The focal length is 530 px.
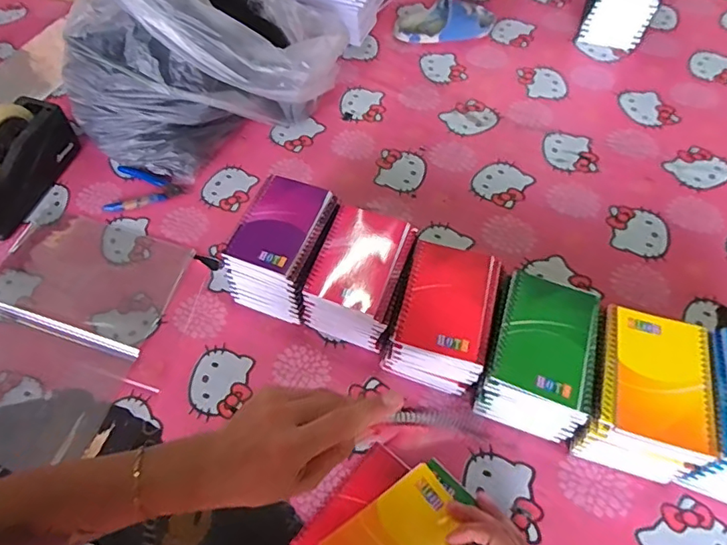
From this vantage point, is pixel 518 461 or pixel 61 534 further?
pixel 518 461

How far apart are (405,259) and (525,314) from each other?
0.440ft

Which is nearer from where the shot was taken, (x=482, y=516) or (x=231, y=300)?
(x=482, y=516)

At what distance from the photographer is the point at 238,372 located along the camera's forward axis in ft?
2.05

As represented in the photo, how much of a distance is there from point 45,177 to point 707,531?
915mm

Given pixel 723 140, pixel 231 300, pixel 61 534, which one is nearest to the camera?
pixel 61 534

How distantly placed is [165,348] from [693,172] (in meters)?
0.78

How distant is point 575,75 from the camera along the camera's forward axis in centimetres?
95.8

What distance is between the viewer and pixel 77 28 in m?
0.70

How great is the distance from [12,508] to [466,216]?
623mm

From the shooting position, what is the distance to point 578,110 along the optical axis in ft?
2.96

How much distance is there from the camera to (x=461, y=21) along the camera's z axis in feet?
3.19

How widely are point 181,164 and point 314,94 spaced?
0.23m

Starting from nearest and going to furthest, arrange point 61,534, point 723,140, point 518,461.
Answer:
point 61,534, point 518,461, point 723,140

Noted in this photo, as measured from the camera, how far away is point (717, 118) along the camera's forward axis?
2.978 ft

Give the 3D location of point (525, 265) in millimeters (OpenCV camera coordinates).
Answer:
(202, -12, 734)

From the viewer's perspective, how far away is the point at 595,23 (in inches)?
38.33

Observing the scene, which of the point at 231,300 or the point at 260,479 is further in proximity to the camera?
the point at 231,300

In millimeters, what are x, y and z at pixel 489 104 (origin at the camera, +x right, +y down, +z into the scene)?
(197, -277, 899)

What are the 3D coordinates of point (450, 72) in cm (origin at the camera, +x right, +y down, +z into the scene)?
(14.4, -35.0, 94.2)

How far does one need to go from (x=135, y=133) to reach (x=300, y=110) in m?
0.26

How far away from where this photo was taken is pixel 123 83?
0.69 m

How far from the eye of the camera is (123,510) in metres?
0.38
